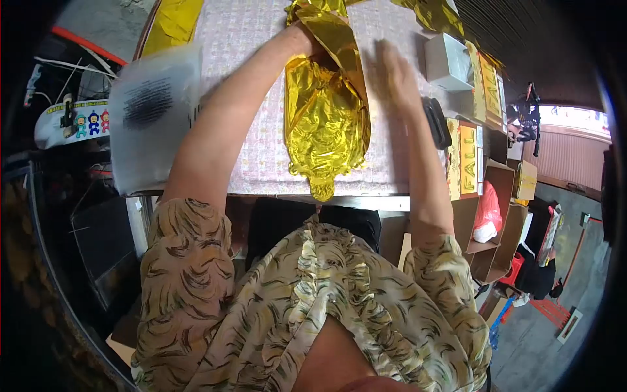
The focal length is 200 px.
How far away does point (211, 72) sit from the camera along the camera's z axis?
0.940ft

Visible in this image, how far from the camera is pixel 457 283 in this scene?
0.204 metres

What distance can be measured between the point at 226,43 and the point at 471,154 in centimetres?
61.0

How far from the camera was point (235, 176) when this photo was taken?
312mm

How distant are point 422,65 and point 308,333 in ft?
1.768

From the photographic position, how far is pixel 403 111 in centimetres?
30.6

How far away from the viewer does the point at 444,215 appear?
0.960 feet

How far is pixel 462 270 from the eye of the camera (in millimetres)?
221

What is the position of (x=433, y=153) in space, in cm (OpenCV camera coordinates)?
(21.3, -7.3, 29.3)

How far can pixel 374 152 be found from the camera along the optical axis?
1.177ft

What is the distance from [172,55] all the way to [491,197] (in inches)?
52.69

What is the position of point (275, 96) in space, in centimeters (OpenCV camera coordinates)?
(-5.8, -17.1, 31.6)

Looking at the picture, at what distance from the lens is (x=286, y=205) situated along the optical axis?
593mm

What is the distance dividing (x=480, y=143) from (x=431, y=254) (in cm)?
37.1

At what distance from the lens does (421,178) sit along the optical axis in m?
0.310

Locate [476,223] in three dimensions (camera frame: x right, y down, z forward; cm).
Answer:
(88.8, 14.7, 78.7)

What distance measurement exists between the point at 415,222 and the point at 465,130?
290mm

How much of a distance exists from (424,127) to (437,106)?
11.4 centimetres
